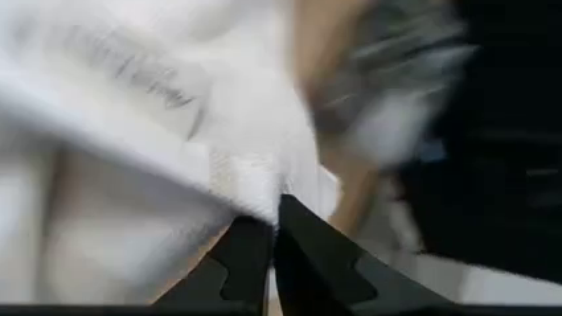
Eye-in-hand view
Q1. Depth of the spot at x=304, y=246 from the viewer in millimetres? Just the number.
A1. 76

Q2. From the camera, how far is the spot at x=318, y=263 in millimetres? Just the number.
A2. 70

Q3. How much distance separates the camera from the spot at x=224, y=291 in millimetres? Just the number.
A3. 59

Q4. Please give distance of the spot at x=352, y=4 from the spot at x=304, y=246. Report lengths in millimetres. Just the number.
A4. 395

